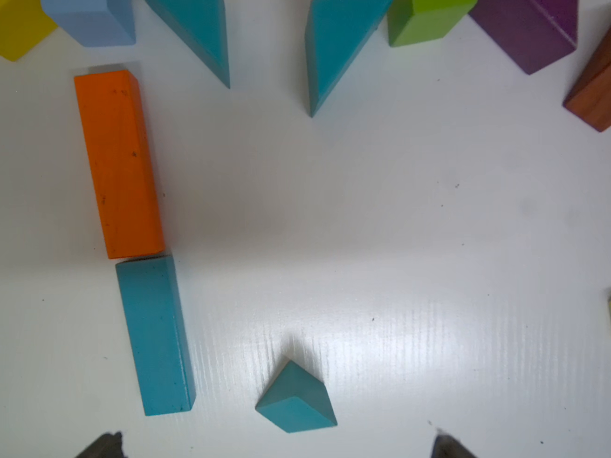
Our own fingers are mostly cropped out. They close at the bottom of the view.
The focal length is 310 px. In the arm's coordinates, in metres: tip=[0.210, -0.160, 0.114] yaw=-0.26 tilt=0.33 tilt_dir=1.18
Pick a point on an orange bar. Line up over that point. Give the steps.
Orange bar: at (111, 111)
Going straight down, the gripper lands at: (269, 333)
Offset right in the picture: about -0.081 m
Offset up in the picture: about 0.119 m
Picture right, in the arm's axes = (cos(yaw), sin(yaw)) = (cos(-0.26), sin(-0.26)) = (0.966, -0.257)
Picture up, in the arm's axes = (-sin(yaw), cos(yaw)) = (0.257, 0.966)
Move = offset right * picture right + offset up * picture up = -0.081 * (0.966, -0.257) + 0.119 * (0.257, 0.966) = (-0.048, 0.136) m
Target = tip + move = (0.210, -0.160) + (-0.048, 0.136) = (0.162, -0.024) m
Distance to move = sqrt((-0.048)^2 + 0.136^2) = 0.144 m
Lined up before the move (within 0.02 m)? 0.144 >= 0.02, so no
